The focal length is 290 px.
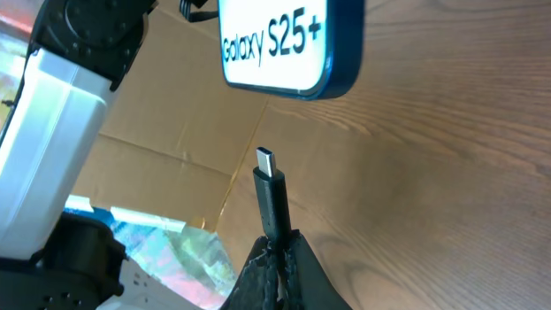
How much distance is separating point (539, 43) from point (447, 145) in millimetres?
146

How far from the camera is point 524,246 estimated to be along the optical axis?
0.28m

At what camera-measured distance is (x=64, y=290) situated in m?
0.25

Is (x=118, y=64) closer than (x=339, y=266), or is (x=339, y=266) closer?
(x=118, y=64)

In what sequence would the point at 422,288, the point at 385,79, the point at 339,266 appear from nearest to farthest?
the point at 422,288
the point at 339,266
the point at 385,79

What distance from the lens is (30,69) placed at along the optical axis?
0.19 meters

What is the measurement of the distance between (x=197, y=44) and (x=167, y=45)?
0.08 meters

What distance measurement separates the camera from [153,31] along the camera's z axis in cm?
75.9

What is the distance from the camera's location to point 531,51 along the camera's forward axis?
33.3 cm

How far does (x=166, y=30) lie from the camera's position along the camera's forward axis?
30.30 inches

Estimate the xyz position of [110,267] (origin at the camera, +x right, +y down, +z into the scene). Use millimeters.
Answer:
(-172, 117, 295)

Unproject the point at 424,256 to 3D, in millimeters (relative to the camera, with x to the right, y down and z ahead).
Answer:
(187, 127, 361)

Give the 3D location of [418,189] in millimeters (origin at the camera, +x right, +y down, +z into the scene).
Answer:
(197, 47, 396)

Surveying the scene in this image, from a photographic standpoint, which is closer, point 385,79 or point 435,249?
point 435,249

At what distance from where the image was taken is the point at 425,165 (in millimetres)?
399

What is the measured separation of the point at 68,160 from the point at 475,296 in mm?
408

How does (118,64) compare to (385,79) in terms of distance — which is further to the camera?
(385,79)

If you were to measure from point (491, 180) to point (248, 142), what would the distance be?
705 mm

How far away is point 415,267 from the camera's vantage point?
0.36 metres

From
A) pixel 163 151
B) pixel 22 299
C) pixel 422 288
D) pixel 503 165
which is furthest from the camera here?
pixel 163 151

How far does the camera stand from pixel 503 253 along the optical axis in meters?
0.29

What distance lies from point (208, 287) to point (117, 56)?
995 millimetres

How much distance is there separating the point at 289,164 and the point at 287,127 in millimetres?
116
